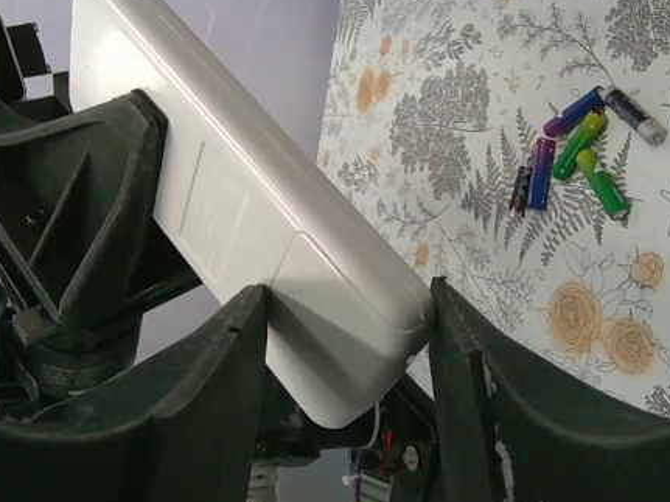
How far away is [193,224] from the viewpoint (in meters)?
0.16

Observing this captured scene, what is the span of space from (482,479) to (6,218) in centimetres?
18.0

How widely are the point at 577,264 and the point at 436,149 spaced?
18.3 cm

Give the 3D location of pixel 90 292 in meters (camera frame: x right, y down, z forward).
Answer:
(-0.075, 0.013, 0.191)

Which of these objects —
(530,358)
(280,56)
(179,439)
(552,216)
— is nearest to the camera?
(179,439)

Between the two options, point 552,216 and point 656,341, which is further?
point 552,216

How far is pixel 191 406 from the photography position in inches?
3.29

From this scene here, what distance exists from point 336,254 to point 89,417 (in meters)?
0.07

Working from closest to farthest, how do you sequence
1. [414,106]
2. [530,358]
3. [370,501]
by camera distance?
1. [530,358]
2. [414,106]
3. [370,501]

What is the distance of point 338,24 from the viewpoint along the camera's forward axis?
71.0cm

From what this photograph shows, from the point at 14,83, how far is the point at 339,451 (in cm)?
49.2

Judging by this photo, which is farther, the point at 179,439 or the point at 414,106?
the point at 414,106

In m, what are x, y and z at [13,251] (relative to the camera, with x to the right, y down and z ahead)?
(-0.106, 0.000, 0.203)

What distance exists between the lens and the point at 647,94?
296 mm

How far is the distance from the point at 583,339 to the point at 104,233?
25.9cm

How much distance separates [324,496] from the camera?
676mm

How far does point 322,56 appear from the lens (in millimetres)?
751

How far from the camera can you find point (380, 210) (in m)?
0.58

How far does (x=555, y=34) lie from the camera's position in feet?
1.18

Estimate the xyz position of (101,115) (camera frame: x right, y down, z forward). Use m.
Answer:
(-0.062, -0.036, 0.163)

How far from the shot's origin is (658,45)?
290 mm

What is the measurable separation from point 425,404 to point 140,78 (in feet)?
1.27

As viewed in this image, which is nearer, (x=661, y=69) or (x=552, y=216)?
(x=661, y=69)
